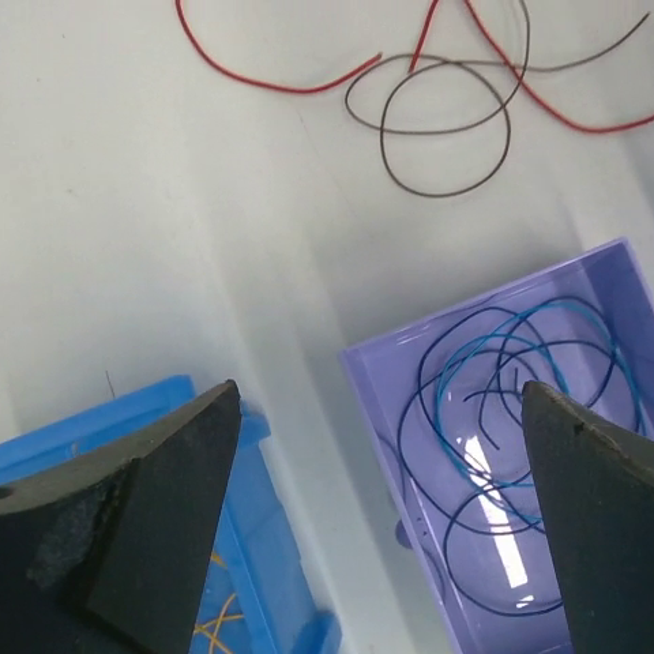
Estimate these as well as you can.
I'm aiming for the purple plastic bin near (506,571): left or right from here?
Answer:
right
Is the purple plastic bin still farther away than 40 mm along the line the tool tip is pointing?
Answer:
No.
